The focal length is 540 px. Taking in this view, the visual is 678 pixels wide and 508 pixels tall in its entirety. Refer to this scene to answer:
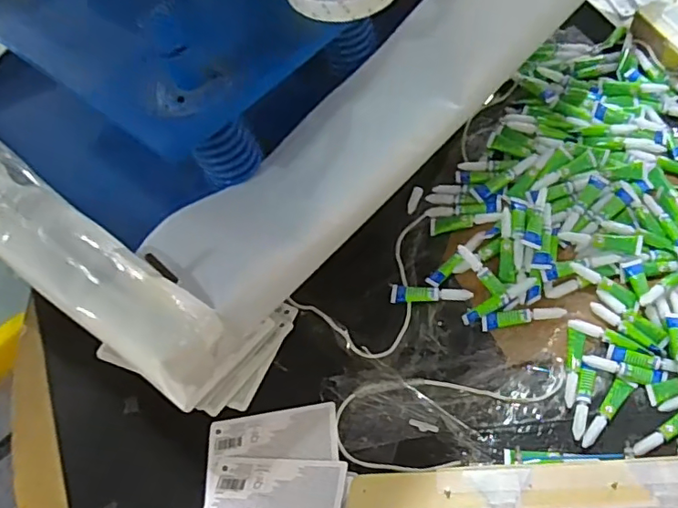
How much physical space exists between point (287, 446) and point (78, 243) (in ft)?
0.745

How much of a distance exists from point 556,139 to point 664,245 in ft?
0.568

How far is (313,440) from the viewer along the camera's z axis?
0.484m

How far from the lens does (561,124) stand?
601 mm

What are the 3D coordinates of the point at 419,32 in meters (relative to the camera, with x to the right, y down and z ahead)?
(0.071, -0.177, 0.465)

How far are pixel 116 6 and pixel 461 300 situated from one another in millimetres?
364

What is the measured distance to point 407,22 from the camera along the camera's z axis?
472 millimetres

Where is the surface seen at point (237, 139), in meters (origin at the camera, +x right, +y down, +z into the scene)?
(-0.069, -0.081, 0.443)

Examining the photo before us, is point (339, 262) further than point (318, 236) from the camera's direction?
Yes

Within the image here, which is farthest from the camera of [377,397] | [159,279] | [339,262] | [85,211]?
[339,262]

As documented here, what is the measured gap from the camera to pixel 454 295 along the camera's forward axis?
531 millimetres

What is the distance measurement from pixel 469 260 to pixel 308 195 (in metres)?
0.186

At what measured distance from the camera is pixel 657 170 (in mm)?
545

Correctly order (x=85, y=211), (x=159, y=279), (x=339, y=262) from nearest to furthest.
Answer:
1. (x=159, y=279)
2. (x=85, y=211)
3. (x=339, y=262)

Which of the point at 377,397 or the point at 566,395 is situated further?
the point at 377,397

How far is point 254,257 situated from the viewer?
16.55 inches

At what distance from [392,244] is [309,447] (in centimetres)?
23.2

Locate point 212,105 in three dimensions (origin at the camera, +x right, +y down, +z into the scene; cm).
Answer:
(-8.0, -9.7, 41.4)

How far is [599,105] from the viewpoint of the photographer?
604mm

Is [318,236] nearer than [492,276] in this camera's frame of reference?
Yes

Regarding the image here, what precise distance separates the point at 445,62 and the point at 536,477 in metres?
0.351

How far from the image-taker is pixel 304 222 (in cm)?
43.2

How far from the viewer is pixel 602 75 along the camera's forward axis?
0.643m
